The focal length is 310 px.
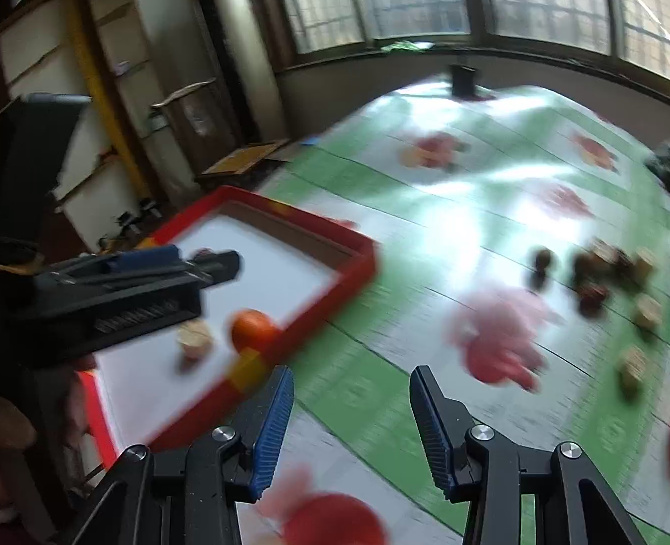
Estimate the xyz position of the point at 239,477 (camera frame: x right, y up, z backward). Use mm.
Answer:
(-24, -49, -60)

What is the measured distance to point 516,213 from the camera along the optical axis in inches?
10.75

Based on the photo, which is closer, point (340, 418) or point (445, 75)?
point (340, 418)

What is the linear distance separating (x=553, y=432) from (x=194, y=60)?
89.32 inches

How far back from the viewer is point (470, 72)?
1.368 ft

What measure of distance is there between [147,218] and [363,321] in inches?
74.57

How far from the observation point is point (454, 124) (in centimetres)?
38.9

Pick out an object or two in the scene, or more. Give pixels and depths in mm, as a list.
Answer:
- slice (195,336): 214 mm
- tray (344,282): 223 mm

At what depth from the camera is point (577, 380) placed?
142 millimetres

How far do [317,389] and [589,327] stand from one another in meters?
0.203

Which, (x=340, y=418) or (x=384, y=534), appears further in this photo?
(x=340, y=418)

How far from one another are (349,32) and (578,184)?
1.855 meters

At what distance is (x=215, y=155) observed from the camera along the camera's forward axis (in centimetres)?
164.7

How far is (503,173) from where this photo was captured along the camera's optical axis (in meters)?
0.330

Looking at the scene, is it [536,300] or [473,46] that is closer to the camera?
[536,300]

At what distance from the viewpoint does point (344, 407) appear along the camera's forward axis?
17.6 centimetres

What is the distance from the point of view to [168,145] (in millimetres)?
1675

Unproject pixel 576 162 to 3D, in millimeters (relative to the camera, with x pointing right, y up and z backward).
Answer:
(344, 169, -322)
